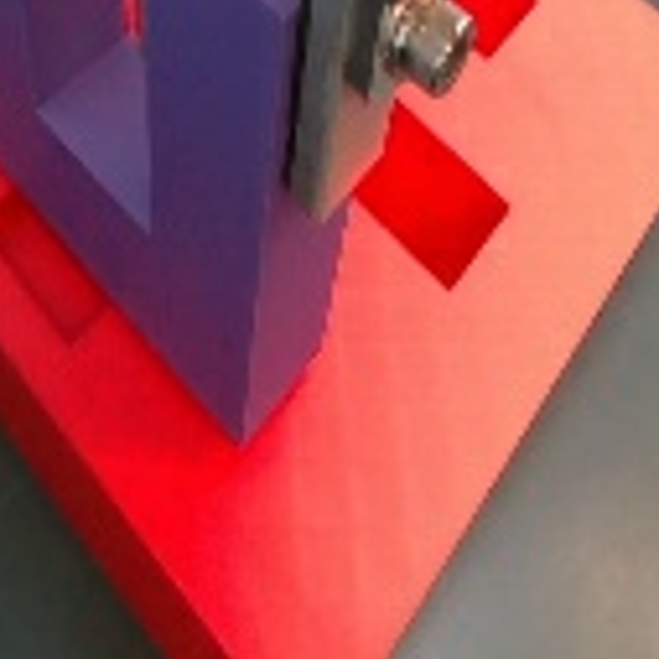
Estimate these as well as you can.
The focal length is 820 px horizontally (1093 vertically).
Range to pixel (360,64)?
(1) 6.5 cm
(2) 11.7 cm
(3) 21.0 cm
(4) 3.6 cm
2
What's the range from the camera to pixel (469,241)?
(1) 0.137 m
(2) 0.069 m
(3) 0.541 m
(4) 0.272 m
4
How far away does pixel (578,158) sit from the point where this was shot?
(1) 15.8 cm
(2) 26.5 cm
2
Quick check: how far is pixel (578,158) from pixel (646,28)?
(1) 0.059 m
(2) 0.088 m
1
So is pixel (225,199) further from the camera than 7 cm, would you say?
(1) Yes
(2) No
1
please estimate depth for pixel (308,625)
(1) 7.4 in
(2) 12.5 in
1
